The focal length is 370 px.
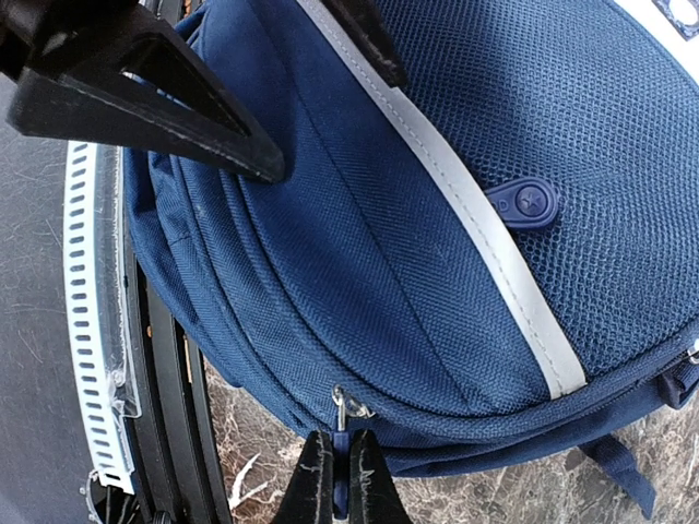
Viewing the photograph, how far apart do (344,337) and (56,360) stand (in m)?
0.292

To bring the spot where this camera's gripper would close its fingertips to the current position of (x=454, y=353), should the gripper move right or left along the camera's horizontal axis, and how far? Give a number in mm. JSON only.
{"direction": "right", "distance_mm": 26}

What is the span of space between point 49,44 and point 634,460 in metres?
0.351

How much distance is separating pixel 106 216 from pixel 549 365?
0.280 metres

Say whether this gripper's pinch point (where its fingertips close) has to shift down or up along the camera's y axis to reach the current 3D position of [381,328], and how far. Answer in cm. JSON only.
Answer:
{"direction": "up", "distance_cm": 3.6}

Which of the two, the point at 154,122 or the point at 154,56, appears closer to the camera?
the point at 154,122

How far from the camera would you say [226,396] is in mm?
223

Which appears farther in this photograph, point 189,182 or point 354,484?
point 189,182

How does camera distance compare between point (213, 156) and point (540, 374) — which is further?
point (213, 156)

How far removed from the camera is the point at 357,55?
0.357 feet

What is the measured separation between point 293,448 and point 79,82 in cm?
22.2

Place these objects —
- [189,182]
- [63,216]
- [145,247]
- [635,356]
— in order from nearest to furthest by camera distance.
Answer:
[635,356] → [189,182] → [145,247] → [63,216]

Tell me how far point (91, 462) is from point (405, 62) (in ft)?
1.165

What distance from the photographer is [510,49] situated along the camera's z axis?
0.338 feet

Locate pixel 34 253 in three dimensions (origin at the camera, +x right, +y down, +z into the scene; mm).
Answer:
(-264, -7, 250)

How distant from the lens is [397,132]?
0.096 m

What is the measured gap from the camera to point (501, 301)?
80 millimetres

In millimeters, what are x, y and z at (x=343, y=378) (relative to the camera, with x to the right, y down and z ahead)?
(1, 27, 85)

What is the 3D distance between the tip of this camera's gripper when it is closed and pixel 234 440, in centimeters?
16.1

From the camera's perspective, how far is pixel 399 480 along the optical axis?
0.207 meters

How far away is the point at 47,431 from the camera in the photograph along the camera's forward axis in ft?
0.807

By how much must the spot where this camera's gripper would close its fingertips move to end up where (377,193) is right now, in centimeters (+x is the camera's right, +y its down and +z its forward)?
(1.0, -7.0, 0.3)

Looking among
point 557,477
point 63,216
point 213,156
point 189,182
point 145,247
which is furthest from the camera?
point 63,216

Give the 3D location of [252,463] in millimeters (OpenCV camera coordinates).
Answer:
(-58, 134, 220)

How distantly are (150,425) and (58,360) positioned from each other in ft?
0.339

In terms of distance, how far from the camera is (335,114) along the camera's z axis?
0.358 ft

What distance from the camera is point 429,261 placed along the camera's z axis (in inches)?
3.49
